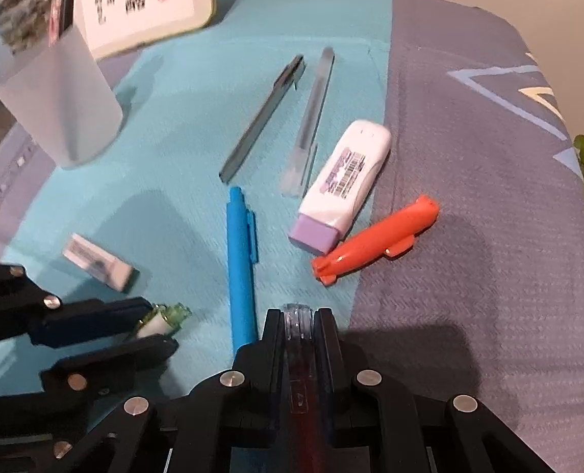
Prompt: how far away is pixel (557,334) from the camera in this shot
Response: 108 mm.

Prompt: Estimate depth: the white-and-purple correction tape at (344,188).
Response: 144 mm.

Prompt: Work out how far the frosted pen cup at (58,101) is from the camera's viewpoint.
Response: 152 mm.

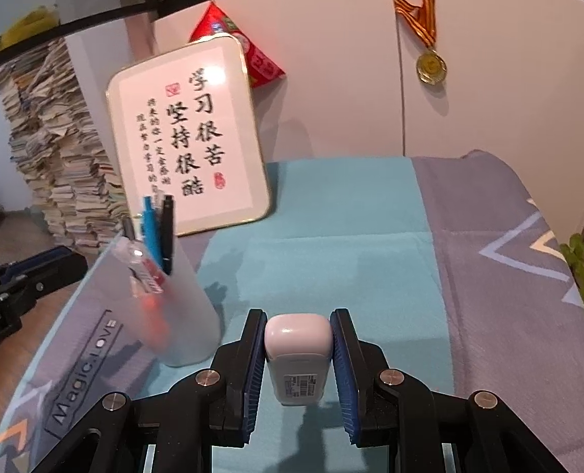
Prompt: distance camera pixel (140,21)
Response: 527 mm.

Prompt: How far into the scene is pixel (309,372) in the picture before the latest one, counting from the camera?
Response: 115 mm.

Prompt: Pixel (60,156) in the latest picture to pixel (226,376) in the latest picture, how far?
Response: 1324 mm.

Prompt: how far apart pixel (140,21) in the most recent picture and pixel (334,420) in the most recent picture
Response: 794 mm.

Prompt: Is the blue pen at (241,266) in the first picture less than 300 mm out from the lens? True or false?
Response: True.

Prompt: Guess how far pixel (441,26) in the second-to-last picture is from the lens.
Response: 245 mm.

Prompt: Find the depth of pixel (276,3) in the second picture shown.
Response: 481 mm.

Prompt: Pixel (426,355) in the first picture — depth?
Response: 117 mm.

